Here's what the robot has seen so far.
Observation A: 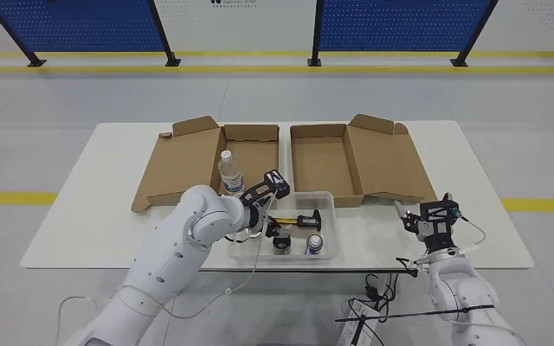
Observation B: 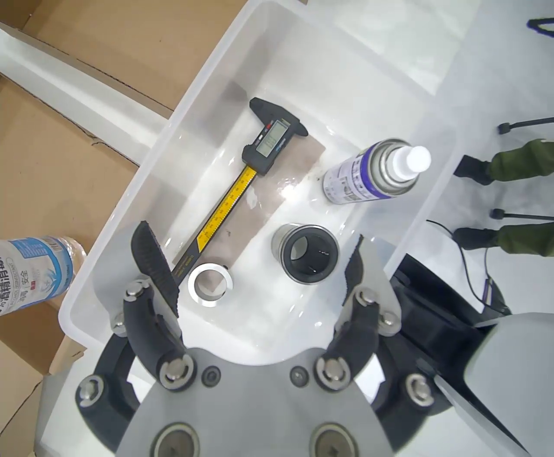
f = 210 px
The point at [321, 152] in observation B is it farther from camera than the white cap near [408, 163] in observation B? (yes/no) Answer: yes
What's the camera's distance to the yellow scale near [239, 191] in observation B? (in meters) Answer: 0.231 m
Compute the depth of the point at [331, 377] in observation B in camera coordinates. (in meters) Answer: 0.057 m
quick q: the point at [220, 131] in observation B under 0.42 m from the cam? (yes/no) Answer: yes
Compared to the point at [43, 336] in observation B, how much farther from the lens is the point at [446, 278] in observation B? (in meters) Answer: 0.440 m
